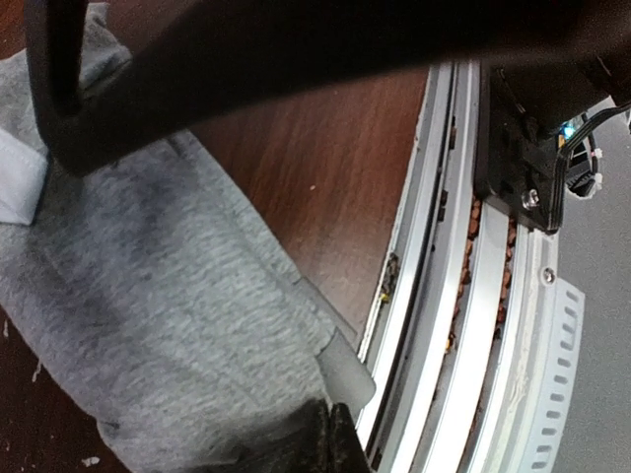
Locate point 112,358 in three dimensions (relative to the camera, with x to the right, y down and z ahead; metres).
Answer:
(-0.058, 0.031, 0.075)

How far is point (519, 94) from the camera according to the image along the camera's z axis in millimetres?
175

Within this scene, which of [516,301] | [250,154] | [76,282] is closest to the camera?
[76,282]

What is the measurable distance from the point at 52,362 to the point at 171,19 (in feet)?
0.554

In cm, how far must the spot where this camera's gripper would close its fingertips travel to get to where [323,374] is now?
1.3

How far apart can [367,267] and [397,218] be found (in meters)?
0.029

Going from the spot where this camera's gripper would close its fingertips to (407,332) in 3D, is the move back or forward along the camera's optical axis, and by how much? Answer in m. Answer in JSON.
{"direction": "forward", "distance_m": 0.057}

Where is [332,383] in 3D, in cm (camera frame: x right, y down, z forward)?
(0.3, 4.5, 10.2)

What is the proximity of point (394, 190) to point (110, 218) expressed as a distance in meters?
0.119

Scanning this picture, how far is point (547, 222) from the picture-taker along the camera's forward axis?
0.171 metres

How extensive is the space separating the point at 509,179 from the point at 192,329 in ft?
0.575

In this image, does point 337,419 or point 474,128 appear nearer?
point 337,419

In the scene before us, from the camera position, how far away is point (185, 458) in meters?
0.074

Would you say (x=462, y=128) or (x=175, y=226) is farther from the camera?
(x=462, y=128)

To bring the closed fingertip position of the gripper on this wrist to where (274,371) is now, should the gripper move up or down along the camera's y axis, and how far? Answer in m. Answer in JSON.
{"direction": "up", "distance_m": 0.017}

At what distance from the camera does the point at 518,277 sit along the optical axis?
166 millimetres

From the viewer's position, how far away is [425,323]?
148mm

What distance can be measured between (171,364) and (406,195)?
0.126m

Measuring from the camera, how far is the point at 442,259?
0.157m

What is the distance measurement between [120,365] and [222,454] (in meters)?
0.038

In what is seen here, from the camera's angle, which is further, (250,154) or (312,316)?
(250,154)

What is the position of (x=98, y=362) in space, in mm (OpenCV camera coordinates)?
(-63, 32, 73)

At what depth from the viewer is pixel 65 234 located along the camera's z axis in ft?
0.268

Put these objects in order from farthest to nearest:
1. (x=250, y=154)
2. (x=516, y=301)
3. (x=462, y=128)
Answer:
1. (x=462, y=128)
2. (x=516, y=301)
3. (x=250, y=154)

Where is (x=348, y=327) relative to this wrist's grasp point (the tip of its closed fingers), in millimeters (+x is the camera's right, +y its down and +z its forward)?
(8, -22, 28)

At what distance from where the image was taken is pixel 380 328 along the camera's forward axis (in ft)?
0.487

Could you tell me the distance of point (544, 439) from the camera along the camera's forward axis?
0.148 metres
